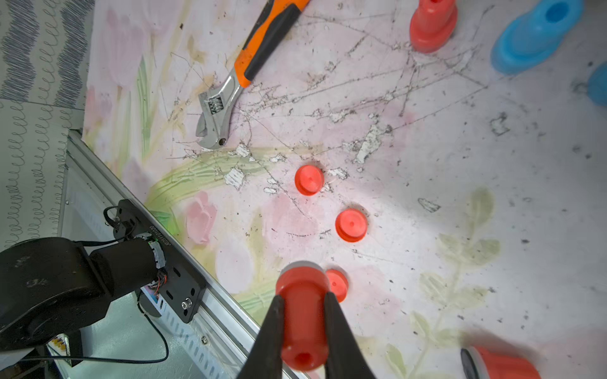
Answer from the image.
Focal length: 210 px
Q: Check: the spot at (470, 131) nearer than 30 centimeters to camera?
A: Yes
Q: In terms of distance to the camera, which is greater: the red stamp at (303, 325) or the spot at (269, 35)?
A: The spot at (269, 35)
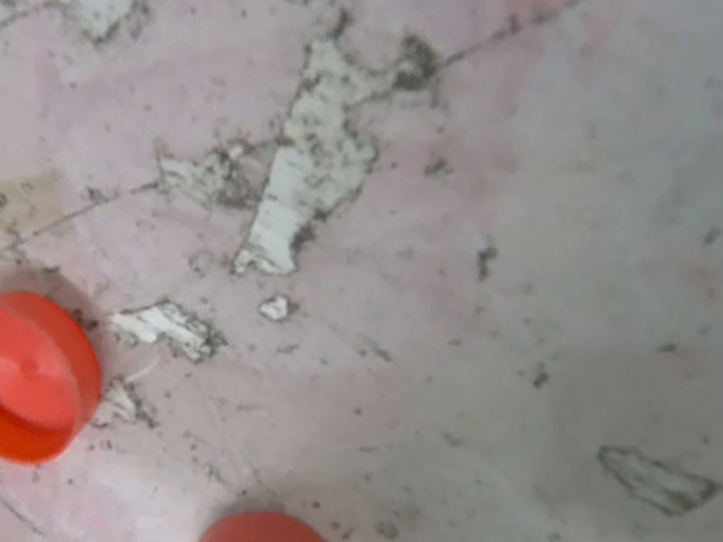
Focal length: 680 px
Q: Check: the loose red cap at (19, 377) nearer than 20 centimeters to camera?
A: Yes
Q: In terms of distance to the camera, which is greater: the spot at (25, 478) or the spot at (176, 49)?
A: The spot at (25, 478)
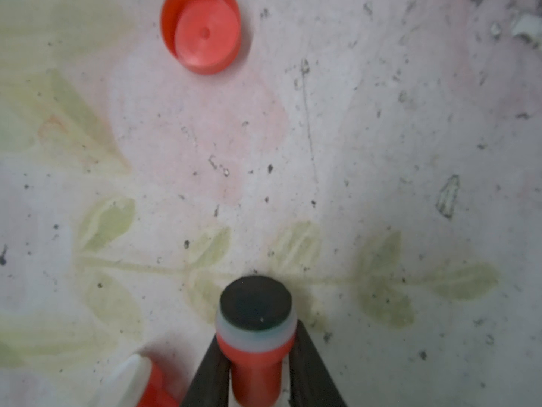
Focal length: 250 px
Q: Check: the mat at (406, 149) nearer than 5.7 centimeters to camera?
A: No
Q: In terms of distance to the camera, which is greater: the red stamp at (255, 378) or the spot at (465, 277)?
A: The spot at (465, 277)
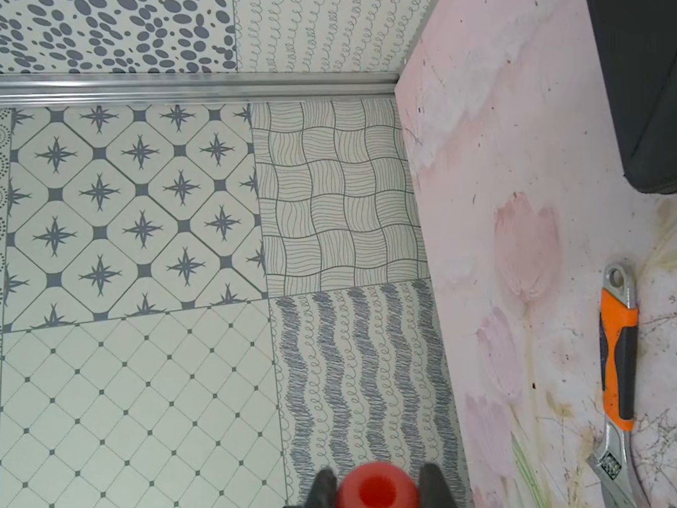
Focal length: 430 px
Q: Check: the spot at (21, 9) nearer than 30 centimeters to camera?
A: No
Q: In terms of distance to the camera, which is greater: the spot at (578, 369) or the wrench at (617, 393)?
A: The spot at (578, 369)
